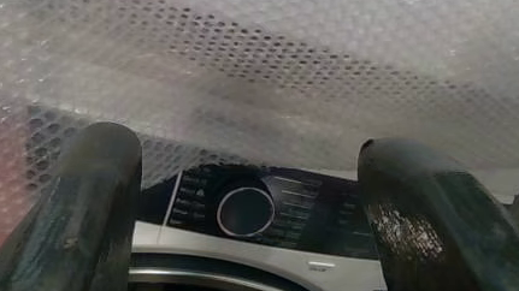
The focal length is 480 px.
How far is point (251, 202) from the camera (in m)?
0.405
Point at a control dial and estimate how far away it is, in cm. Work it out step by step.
Position in the image: (246, 209)
Endpoints: (217, 210), (273, 210)
Apparent size = 273 - 217 = 56 px
Physical size ≈ 4.8 cm
Distance = focal length × physical size / apparent size = 480 × 4.8 / 56 = 41.1 cm
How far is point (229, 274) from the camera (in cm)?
45.4
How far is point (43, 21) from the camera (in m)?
0.270
